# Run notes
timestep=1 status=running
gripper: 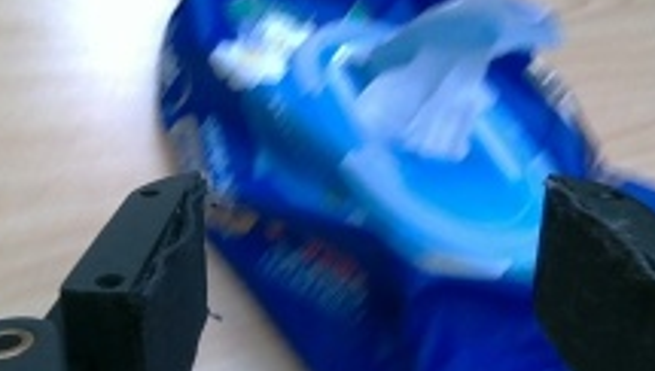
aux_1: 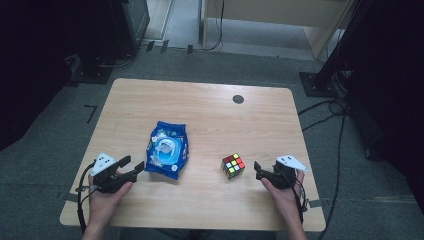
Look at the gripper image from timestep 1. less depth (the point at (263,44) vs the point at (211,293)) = point at (211,293)
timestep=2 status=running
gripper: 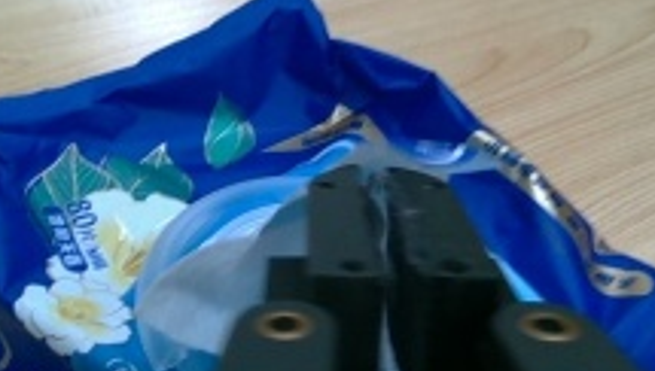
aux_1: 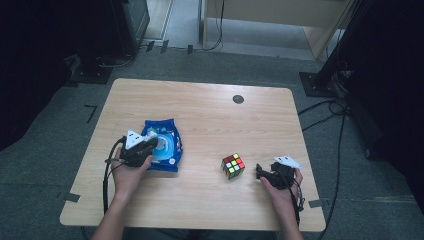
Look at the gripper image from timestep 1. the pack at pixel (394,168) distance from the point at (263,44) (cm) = 6.7
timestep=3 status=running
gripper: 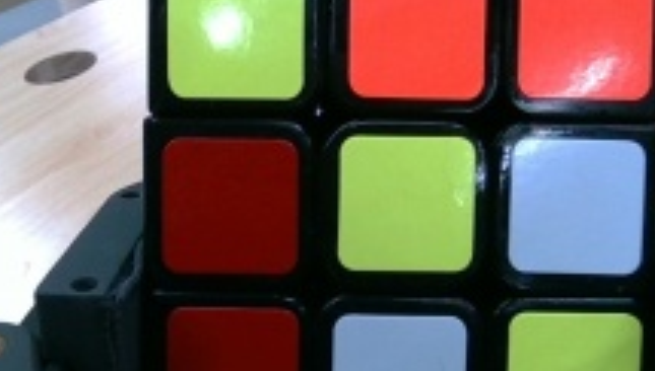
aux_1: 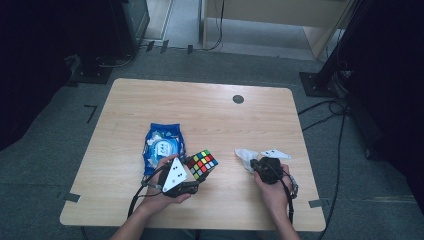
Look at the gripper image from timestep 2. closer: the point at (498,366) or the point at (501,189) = point at (498,366)
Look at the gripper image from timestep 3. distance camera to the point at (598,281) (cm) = 8.0
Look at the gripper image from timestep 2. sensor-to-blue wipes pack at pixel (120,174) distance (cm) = 18.1
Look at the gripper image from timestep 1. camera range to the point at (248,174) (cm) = 18.8
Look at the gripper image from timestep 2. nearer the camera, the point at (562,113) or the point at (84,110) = point at (84,110)
